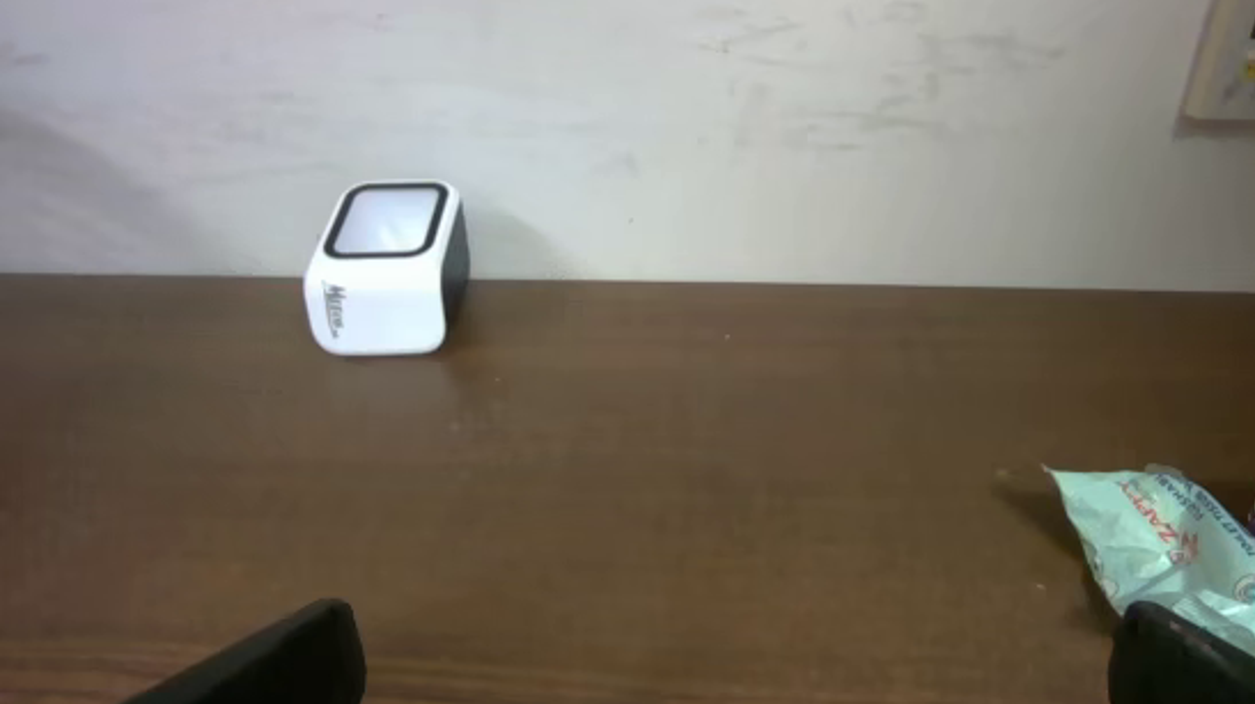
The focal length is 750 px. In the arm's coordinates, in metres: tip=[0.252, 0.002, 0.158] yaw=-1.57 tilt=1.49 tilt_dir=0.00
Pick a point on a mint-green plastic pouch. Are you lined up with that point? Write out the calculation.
Mint-green plastic pouch: at (1175, 556)
Where the gripper would land, going straight down: below the picture
Offset right in the picture ≈ 0.179 m
Offset up in the picture ≈ 0.159 m
Picture right, in the arm's axes = (cos(yaw), sin(yaw)) = (cos(-1.57), sin(-1.57)) = (0.001, -1.000)
Picture up, in the arm's axes = (-sin(yaw), cos(yaw)) = (1.000, 0.001)
Move = offset right × picture right + offset up × picture up = 0.179 × (0.001, -1.000) + 0.159 × (1.000, 0.001) = (0.159, -0.179) m
Goal = tip + move = (0.252, 0.002) + (0.159, -0.179) = (0.411, -0.177) m
Length of the move = √(0.159² + (-0.179)²) = 0.239 m
Lined up (within 0.02 m)? 0.239 ≥ 0.02, so no
